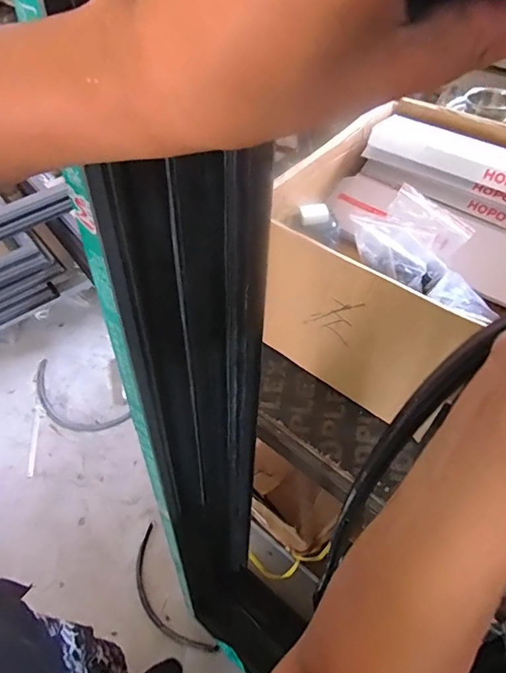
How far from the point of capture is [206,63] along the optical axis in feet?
0.394

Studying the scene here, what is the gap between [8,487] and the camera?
156.5 centimetres

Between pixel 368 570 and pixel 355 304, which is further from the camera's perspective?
pixel 355 304

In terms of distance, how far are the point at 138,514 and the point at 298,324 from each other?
0.992 m

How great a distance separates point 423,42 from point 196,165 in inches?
10.87

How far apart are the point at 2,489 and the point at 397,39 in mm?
1807

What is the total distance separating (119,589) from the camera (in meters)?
1.329

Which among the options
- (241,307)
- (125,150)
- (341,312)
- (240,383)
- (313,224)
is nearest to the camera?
(125,150)

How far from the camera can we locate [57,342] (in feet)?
6.330

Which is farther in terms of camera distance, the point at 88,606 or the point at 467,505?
the point at 88,606

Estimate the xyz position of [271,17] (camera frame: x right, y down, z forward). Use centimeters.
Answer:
(0.4, -7.5, 10.5)

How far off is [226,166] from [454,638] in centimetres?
35.7

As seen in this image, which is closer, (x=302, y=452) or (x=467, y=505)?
(x=467, y=505)

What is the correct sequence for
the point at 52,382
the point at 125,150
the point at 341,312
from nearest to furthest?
the point at 125,150 < the point at 341,312 < the point at 52,382

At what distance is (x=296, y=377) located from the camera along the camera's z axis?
79.1cm

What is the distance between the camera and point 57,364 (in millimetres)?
1877

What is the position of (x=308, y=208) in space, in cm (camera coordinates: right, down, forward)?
(10.9, -25.2, 88.7)

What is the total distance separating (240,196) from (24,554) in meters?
1.469

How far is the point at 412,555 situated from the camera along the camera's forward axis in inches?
8.50

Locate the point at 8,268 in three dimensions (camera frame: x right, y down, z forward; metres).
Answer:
(-0.897, -0.250, 1.655)

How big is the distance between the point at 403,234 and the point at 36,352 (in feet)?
5.381

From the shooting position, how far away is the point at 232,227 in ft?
1.469

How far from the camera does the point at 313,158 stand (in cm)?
90.6
